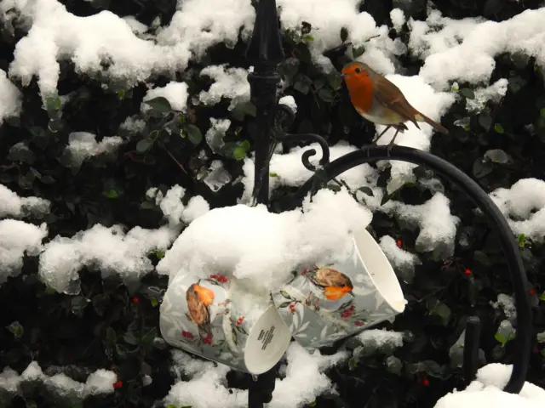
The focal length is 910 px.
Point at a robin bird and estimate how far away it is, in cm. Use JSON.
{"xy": [381, 100], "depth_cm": 89.3}
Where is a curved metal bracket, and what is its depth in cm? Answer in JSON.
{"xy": [491, 217], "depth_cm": 77.0}
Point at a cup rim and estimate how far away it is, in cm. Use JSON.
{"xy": [382, 262], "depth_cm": 88.6}
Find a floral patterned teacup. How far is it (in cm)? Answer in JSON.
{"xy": [341, 296], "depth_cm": 78.7}
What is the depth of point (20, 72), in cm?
119.3
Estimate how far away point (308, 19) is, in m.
1.22
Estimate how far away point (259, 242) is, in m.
0.79
